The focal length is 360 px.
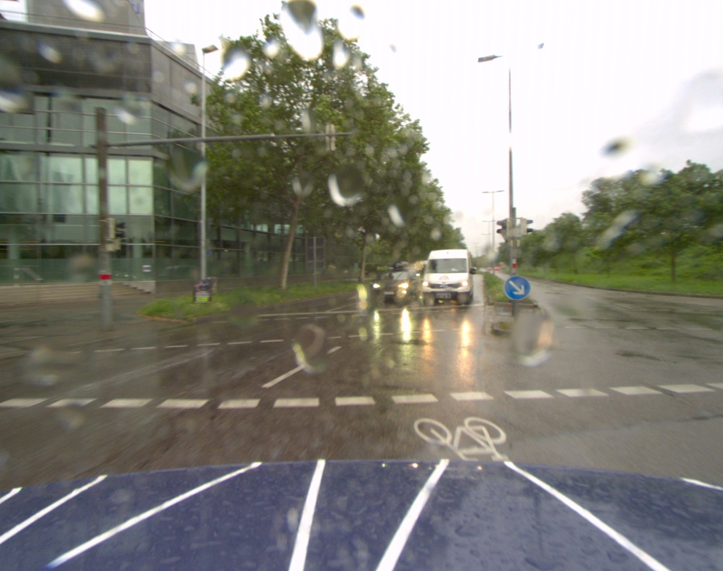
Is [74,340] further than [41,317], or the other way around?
[41,317]

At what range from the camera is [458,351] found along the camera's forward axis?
7831 millimetres

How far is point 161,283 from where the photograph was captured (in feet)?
76.8

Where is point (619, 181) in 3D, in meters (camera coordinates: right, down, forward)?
(37.43, -15.43, 58.29)

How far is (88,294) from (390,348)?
64.1ft

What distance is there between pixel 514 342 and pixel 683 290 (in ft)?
71.2

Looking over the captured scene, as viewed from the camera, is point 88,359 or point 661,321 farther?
point 661,321

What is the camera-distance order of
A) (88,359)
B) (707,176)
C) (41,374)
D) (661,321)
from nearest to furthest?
(41,374) < (88,359) < (661,321) < (707,176)

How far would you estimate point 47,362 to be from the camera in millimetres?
6861

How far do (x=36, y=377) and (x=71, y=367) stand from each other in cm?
73

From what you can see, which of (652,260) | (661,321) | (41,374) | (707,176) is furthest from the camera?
(652,260)

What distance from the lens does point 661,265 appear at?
41.2 metres

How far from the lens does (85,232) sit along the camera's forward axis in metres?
21.6

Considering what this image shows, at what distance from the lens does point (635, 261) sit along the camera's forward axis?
50.7m

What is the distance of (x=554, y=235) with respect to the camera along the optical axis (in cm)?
5740

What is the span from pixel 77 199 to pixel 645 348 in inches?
1105

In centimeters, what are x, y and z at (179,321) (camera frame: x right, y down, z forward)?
(-626, 123, 1182)

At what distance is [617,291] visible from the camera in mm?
28454

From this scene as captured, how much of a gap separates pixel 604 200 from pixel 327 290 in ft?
164

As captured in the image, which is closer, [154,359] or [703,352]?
[154,359]

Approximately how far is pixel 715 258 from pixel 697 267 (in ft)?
4.47

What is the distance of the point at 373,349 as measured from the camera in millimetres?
8037

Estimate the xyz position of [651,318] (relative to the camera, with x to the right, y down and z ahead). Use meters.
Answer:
(9.33, 1.05, 13.10)
